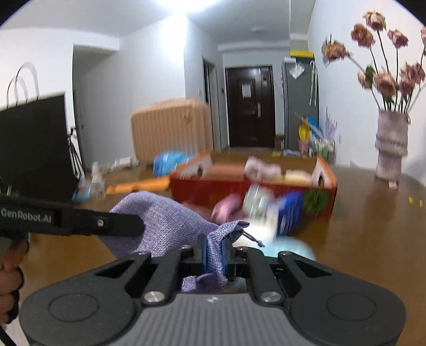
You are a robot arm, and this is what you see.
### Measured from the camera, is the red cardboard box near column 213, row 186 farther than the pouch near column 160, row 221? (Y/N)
Y

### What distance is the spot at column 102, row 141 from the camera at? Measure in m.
3.418 meters

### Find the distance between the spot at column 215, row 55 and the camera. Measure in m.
3.618 meters

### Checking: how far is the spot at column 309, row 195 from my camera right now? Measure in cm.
30.9 centimeters

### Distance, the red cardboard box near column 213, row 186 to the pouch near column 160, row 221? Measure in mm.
208 millimeters

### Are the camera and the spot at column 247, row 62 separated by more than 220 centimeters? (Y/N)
Y

